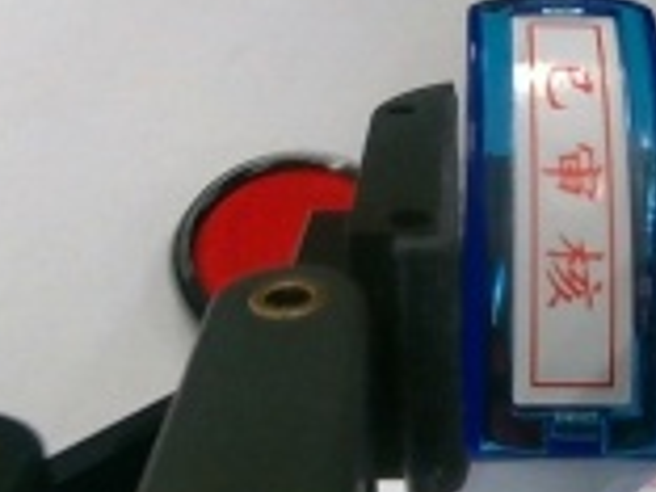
Work out how far point 376,48 is from the camera's viewpoint. Use metres. 0.330 meters.
Is point 401,132 at less than 0.3 meters from the camera? Yes.
For this image, determine the depth of point 569,237. Use metres. 0.095 meters.
Give me the range from the camera to point 107,292. Use metres. 0.274 meters.
How far does the camera sit from point 519,393 (metres)? 0.094 meters.
How far does point 283,161 lie from the point of view of this shot (metres)? 0.281 meters.
How much distance lies between point 569,237 and point 107,292, point to point (metres)? 0.199 meters.
So how far is point 283,161 from point 376,48 (metres)? 0.074 meters.
